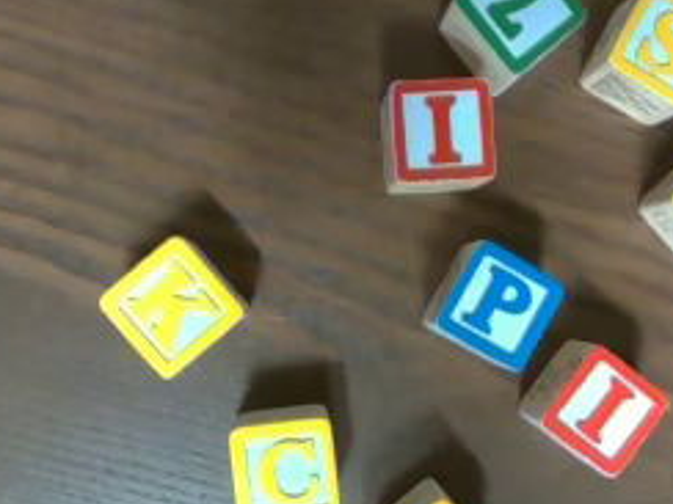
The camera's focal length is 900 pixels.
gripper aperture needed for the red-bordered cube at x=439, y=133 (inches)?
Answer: 1.2 inches
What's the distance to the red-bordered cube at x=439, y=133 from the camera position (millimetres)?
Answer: 261 millimetres
